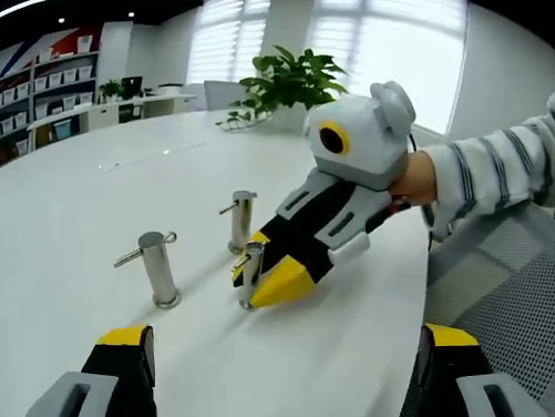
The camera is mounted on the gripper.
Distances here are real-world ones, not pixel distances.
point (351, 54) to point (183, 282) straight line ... 2.6m.
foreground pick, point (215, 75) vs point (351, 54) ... Point (351, 54).
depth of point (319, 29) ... 2.1m.
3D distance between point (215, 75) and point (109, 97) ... 1.6m.
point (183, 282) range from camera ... 0.2m.
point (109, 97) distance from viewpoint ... 2.2m.
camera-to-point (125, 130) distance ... 0.7m.
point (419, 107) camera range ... 1.8m.
